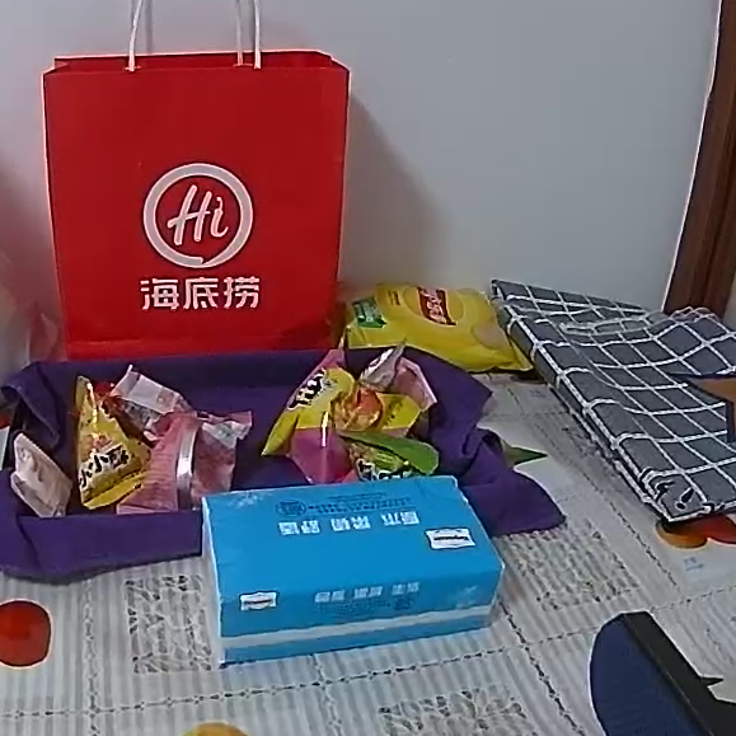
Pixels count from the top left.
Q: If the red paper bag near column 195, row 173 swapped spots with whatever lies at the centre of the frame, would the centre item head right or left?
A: Left
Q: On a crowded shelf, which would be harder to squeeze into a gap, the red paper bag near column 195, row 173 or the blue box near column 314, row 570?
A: The red paper bag
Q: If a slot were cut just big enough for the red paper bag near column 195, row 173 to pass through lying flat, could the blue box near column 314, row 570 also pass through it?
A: Yes
